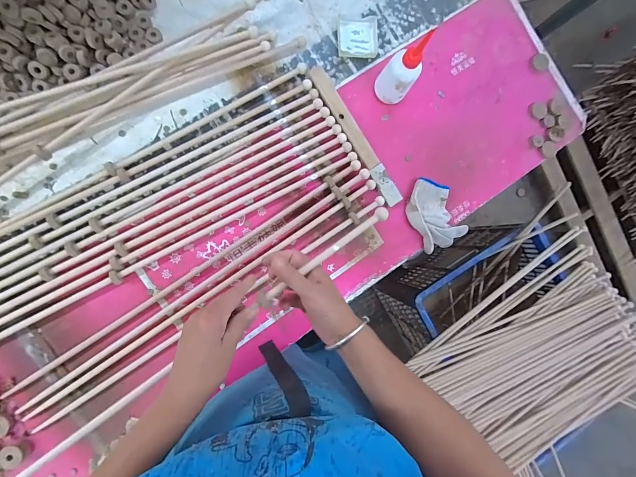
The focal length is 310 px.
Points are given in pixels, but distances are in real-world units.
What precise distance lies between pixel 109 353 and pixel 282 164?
17.38 inches

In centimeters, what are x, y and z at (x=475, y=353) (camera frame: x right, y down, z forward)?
(46.9, 34.3, 92.8)

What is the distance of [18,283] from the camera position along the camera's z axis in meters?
0.504

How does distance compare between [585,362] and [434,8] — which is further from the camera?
[585,362]

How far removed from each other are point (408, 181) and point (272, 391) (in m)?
0.446

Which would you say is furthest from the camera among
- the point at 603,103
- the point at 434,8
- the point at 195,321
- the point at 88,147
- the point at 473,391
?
the point at 603,103

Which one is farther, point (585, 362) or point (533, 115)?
point (585, 362)

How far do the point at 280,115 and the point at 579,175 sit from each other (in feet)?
4.473

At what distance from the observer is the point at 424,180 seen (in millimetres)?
602

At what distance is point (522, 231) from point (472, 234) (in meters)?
0.208

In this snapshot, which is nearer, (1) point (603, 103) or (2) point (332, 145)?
(2) point (332, 145)

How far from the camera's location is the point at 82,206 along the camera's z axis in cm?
52.4

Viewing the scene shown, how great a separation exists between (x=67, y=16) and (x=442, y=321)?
1.349m

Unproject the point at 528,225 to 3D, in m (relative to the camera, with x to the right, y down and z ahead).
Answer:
(0.609, -0.039, 0.899)

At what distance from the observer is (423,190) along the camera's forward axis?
1.984 ft

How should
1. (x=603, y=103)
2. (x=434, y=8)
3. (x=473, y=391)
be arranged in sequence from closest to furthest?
1. (x=434, y=8)
2. (x=473, y=391)
3. (x=603, y=103)

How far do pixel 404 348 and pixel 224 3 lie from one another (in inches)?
50.76

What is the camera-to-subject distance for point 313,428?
0.293 metres

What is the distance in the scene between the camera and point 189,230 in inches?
21.87

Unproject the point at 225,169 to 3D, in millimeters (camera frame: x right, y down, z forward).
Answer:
(-169, -125, 565)

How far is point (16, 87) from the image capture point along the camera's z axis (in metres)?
0.501

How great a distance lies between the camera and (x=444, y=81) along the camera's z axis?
2.062 ft

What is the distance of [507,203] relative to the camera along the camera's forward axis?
137.8 cm
